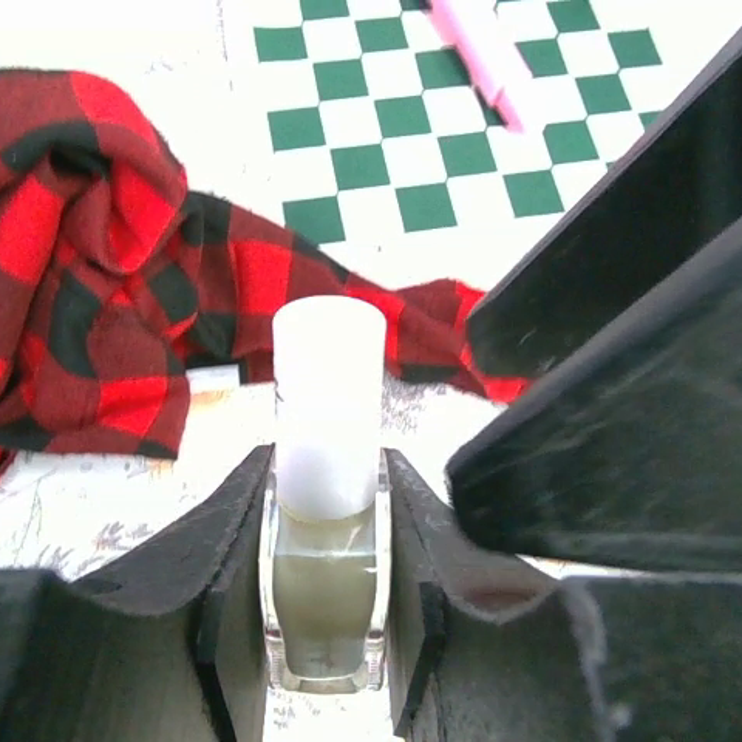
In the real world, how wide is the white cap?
1.4cm
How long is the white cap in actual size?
3.2cm
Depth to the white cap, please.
8.8cm
